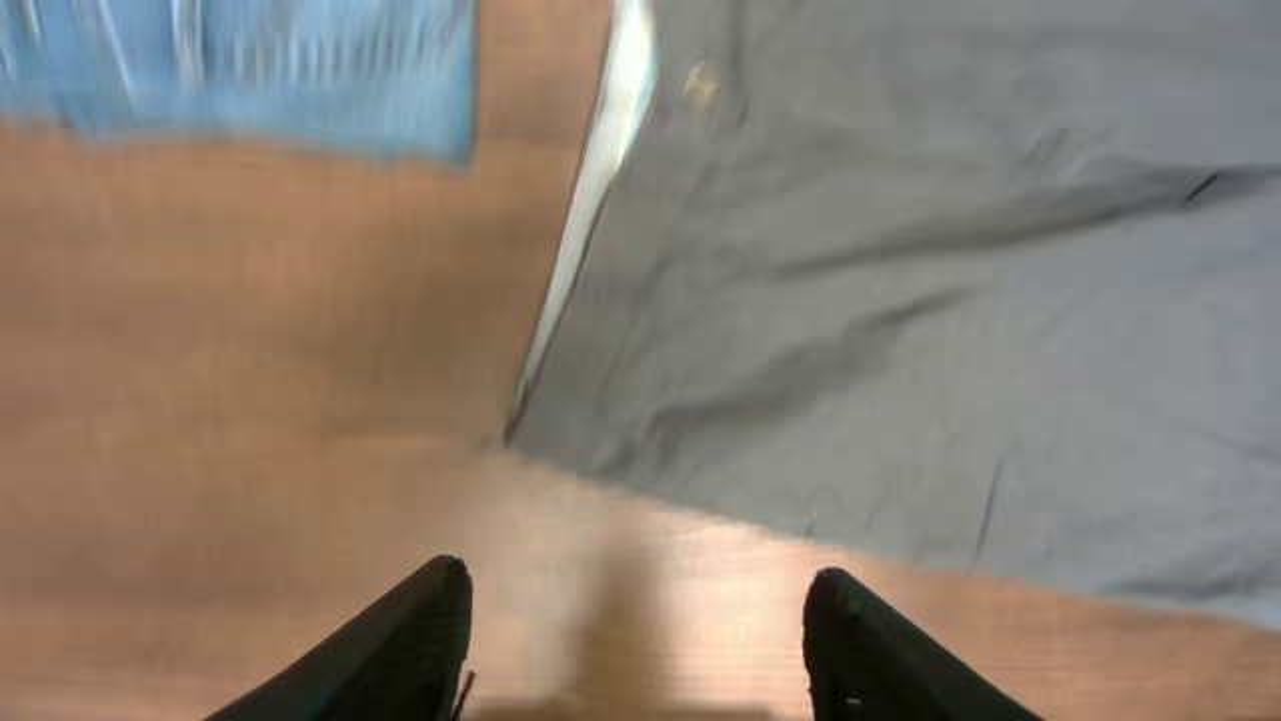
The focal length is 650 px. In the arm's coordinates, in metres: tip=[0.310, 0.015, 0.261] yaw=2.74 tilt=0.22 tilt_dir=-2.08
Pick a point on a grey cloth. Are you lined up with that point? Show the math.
Grey cloth: pixel (917, 341)
Spot straight below the gripper: (628, 304)
Offset right in the image ≈ 0.165 m
Offset up in the image ≈ -0.020 m
Image right, in the arm's axes = (cos(yaw), sin(yaw)) = (cos(2.74), sin(2.74)) = (-0.920, 0.391)
Image up, in the arm's axes = (-sin(yaw), cos(yaw)) = (-0.391, -0.920)
Move = offset right × image right + offset up × image up = 0.165 × (-0.920, 0.391) + (-0.020) × (-0.391, -0.920) = (-0.144, 0.083) m
New position = tip + move = (0.310, 0.015) + (-0.144, 0.083) = (0.166, 0.098) m
Distance to move = √((-0.144)² + 0.083²) = 0.166 m
Lined up (within 0.02 m)? 0.166 ≥ 0.02, so no
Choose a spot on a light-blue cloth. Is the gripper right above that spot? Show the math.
Light-blue cloth: pixel (331, 73)
Spot straight below the gripper: (628, 304)
Offset right in the image ≈ -0.141 m
Offset up in the image ≈ 0.113 m
Image right, in the arm's axes = (cos(yaw), sin(yaw)) = (cos(2.74), sin(2.74)) = (-0.920, 0.391)
Image up, in the arm's axes = (-sin(yaw), cos(yaw)) = (-0.391, -0.920)
Move = offset right × image right + offset up × image up = -0.141 × (-0.920, 0.391) + 0.113 × (-0.391, -0.920) = (0.086, -0.159) m
New position = tip + move = (0.310, 0.015) + (0.086, -0.159) = (0.396, -0.144) m
Distance to move = √(0.086² + (-0.159)²) = 0.181 m
Lined up (within 0.02 m)? 0.181 ≥ 0.02, so no
